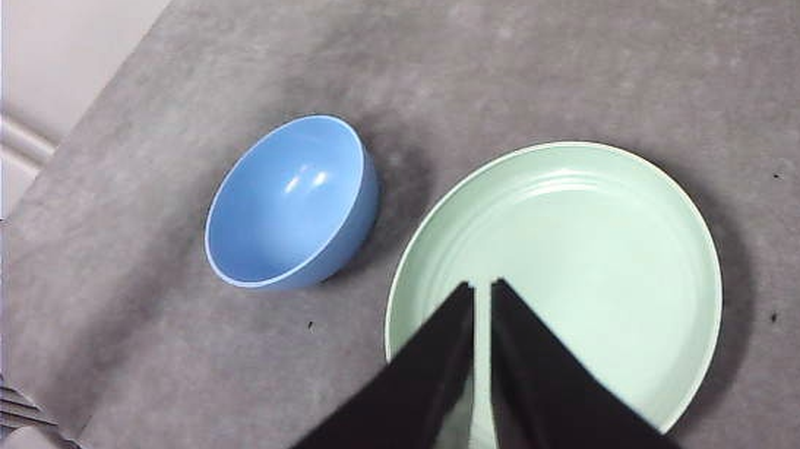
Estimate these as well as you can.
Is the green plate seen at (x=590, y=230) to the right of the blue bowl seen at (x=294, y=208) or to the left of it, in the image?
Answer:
right
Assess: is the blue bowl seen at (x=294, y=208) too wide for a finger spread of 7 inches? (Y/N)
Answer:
N.
